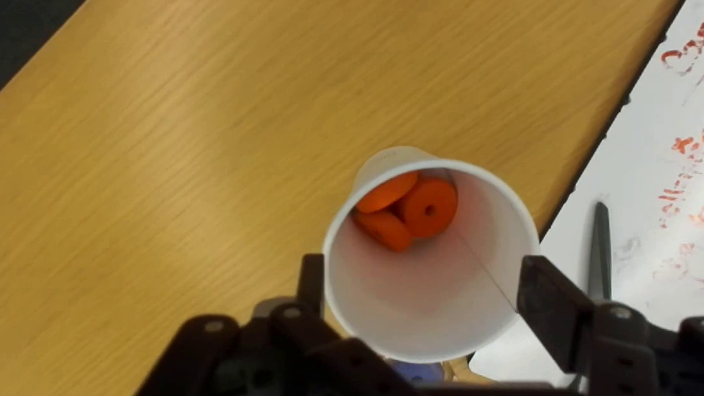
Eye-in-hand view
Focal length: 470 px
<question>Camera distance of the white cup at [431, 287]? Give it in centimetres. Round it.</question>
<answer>25 centimetres</answer>
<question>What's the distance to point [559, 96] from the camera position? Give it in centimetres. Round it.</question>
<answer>27 centimetres</answer>
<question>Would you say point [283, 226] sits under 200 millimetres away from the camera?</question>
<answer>nope</answer>
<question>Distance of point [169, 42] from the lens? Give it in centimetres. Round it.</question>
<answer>26 centimetres</answer>
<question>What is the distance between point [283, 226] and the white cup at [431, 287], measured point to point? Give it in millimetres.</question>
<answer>102 millimetres</answer>
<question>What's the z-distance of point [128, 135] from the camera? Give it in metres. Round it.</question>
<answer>0.28 metres</answer>
